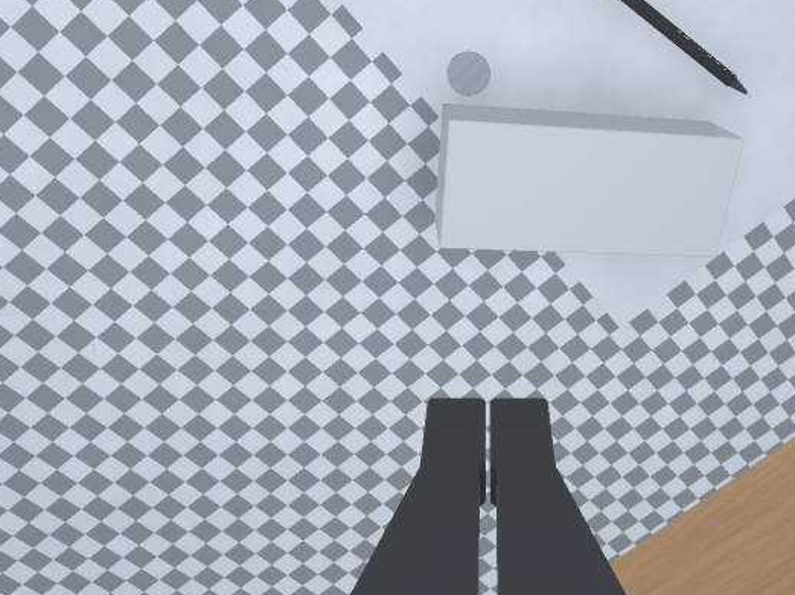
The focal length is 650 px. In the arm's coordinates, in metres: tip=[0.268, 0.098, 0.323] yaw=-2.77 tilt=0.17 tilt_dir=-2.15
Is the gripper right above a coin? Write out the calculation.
Coin: pixel (468, 73)
Where the gripper would land: (420, 101)
Error right in the image ≈ 0.026 m
Error up in the image ≈ 0.015 m
Image right, in the arm's axes = (cos(yaw), sin(yaw)) = (cos(-2.77), sin(-2.77)) = (-0.932, -0.363)
Image up, in the arm's axes = (-sin(yaw), cos(yaw)) = (0.363, -0.932)
Move = error right * image right + error up * image up = 0.026 * (-0.932, -0.363) + 0.015 * (0.363, -0.932) = (-0.019, -0.023) m
Goal = tip + move = (0.268, 0.098) + (-0.019, -0.023) = (0.249, 0.075) m
Length of the move = sqrt((-0.019)^2 + (-0.023)^2) = 0.030 m
Lined up (within 0.02 m)? 0.030 >= 0.02, so no
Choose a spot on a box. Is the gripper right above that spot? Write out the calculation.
Box: pixel (582, 181)
Where the gripper would land: (420, 101)
Error right in the image ≈ 0.082 m
Error up in the image ≈ -0.035 m
Image right, in the arm's axes = (cos(yaw), sin(yaw)) = (cos(-2.77), sin(-2.77)) = (-0.932, -0.363)
Image up, in the arm's axes = (-sin(yaw), cos(yaw)) = (0.363, -0.932)
Move = error right * image right + error up * image up = 0.082 * (-0.932, -0.363) + (-0.035) * (0.363, -0.932) = (-0.089, 0.003) m
Goal = tip + move = (0.268, 0.098) + (-0.089, 0.003) = (0.179, 0.101) m
Length of the move = sqrt((-0.089)^2 + 0.003^2) = 0.089 m
Lined up (within 0.02 m)? 0.089 >= 0.02, so no
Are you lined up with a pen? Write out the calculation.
Pen: pixel (658, 22)
Where the gripper would land: (420, 101)
Error right in the image ≈ 0.130 m
Error up in the image ≈ 0.043 m
Image right, in the arm's axes = (cos(yaw), sin(yaw)) = (cos(-2.77), sin(-2.77)) = (-0.932, -0.363)
Image up, in the arm's axes = (-sin(yaw), cos(yaw)) = (0.363, -0.932)
Move = error right * image right + error up * image up = 0.130 * (-0.932, -0.363) + 0.043 * (0.363, -0.932) = (-0.106, -0.087) m
Goal = tip + move = (0.268, 0.098) + (-0.106, -0.087) = (0.162, 0.011) m
Length of the move = sqrt((-0.106)^2 + (-0.087)^2) = 0.137 m
Lined up (within 0.02 m)? 0.137 >= 0.02, so no
